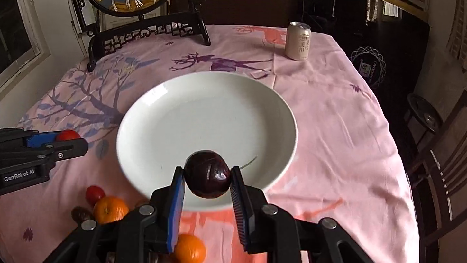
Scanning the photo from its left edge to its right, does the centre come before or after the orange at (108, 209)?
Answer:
after
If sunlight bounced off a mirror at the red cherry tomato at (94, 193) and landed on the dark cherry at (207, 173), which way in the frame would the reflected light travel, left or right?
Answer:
right
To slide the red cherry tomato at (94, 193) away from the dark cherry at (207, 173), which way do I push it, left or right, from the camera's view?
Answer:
left
